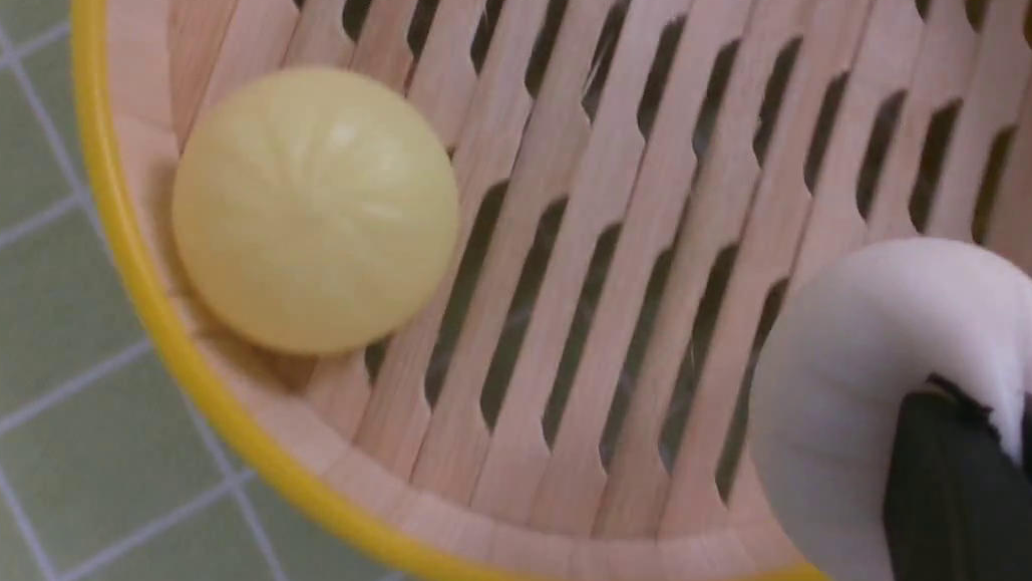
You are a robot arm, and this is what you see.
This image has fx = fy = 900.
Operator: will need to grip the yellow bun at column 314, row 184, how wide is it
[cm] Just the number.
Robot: 5.5
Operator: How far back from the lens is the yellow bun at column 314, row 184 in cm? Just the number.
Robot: 17.7
